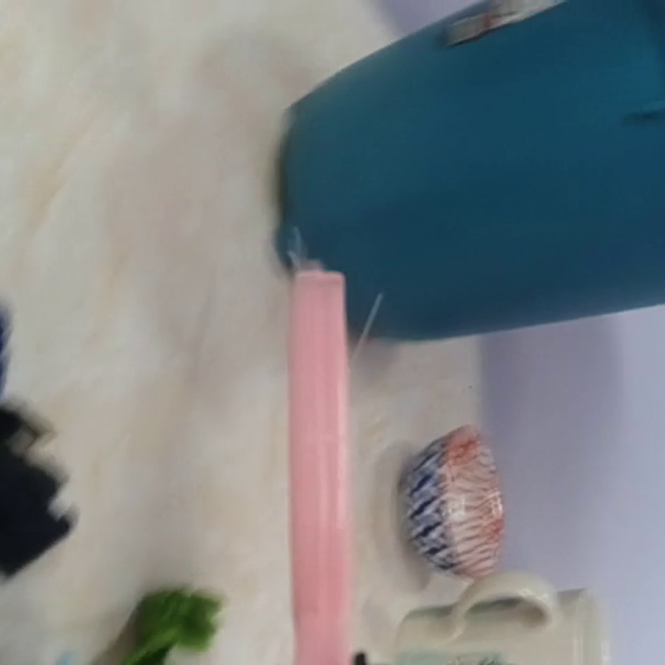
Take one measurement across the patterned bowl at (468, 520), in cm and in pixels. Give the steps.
Physical size: about 10.3 cm
Edges: (441, 437), (463, 576)
Size in pixels = sqrt((463 - 441)^2 + (576 - 437)^2) = 141 px
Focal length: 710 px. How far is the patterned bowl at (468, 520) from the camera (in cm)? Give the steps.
Depth = focal length * physical size / size in pixels = 710 * 10.3 / 141 = 51.9 cm
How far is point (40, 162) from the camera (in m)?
0.314
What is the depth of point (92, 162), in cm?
34.1
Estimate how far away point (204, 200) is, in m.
0.412
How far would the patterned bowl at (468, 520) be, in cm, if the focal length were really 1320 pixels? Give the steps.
Depth = focal length * physical size / size in pixels = 1320 * 10.3 / 141 = 96.4 cm
